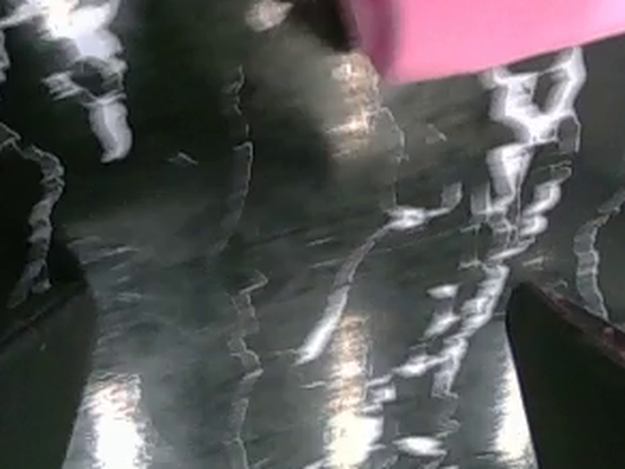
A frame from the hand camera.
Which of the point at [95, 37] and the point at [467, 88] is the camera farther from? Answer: point at [467, 88]
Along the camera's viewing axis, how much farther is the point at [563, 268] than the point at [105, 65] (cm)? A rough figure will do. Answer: 8
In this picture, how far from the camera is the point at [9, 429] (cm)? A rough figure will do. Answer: 12
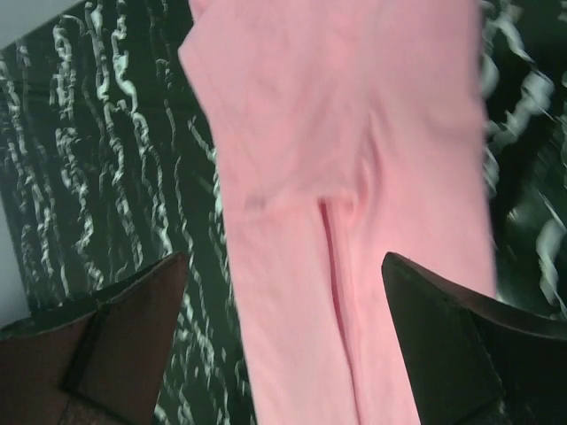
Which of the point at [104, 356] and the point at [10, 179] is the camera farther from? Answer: point at [10, 179]
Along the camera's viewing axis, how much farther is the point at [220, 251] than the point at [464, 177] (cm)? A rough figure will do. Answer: 12
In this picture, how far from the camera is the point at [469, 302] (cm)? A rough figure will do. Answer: 9
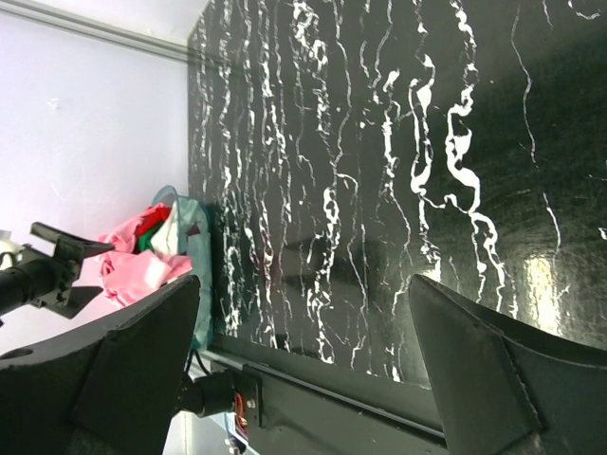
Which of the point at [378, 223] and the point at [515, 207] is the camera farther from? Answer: point at [378, 223]
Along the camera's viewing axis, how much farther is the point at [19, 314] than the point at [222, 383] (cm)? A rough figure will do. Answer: 11
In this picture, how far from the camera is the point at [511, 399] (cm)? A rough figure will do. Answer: 7
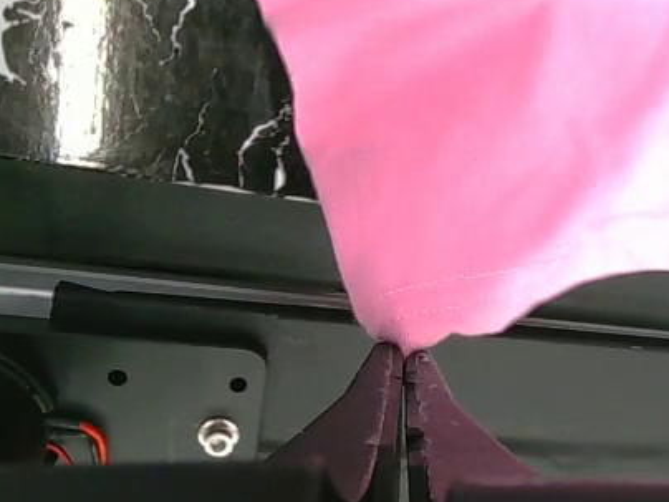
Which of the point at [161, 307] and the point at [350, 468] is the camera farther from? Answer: point at [161, 307]
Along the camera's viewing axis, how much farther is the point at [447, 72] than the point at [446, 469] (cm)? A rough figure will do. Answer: 13
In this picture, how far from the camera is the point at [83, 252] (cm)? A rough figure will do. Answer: 23
